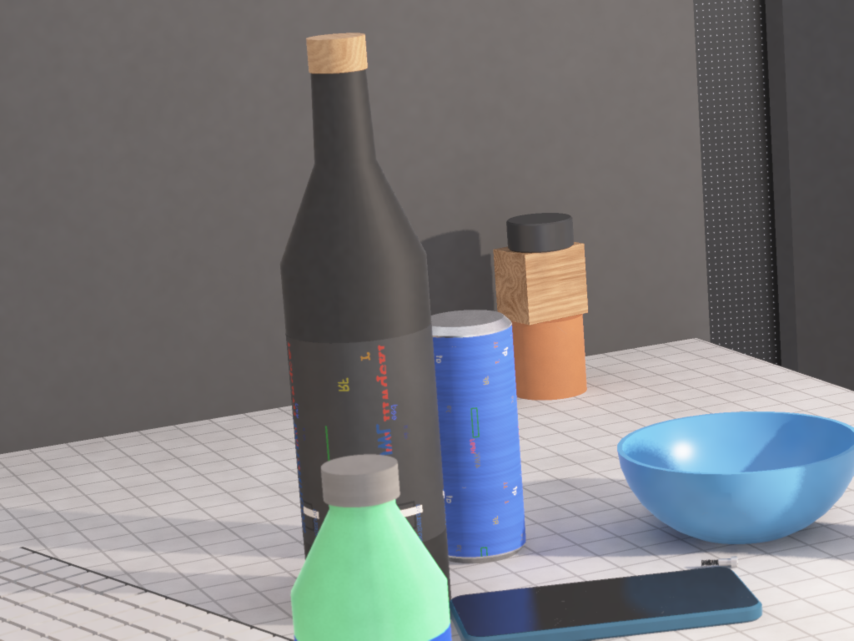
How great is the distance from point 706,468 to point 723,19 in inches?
103.18

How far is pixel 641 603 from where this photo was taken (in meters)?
1.293

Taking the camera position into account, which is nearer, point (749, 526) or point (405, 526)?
point (405, 526)

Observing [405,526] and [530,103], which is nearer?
[405,526]

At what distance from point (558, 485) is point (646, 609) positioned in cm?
27.5

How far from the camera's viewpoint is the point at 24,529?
1.541m

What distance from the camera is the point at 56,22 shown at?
1697 mm

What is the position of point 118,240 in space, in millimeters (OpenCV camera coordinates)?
(-211, -54, 1739)

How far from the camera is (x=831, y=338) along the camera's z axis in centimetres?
406.9

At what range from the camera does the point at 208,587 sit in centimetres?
140.0

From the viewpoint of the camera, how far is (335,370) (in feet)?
4.228

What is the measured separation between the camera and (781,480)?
1362 millimetres

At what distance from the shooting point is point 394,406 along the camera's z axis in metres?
1.295

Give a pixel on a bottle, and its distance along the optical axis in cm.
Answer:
(368,564), 97.7 cm

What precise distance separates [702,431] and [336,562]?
1.789 feet

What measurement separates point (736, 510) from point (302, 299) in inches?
10.57

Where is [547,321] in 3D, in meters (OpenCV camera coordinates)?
(0.084, 0.001, 1.762)

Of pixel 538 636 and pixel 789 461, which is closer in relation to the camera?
pixel 538 636
